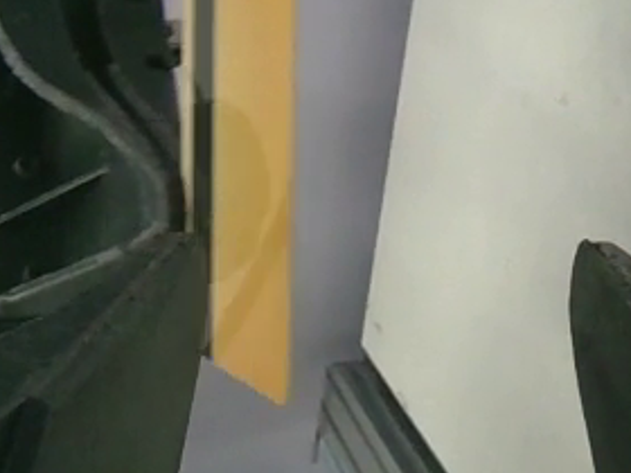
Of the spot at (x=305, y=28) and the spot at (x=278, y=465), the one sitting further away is the spot at (x=278, y=465).
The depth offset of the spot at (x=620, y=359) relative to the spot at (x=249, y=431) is -71.7 centimeters.
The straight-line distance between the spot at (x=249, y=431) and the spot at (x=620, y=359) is 73.7 centimeters.
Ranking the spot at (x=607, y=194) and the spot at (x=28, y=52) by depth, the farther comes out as the spot at (x=607, y=194).
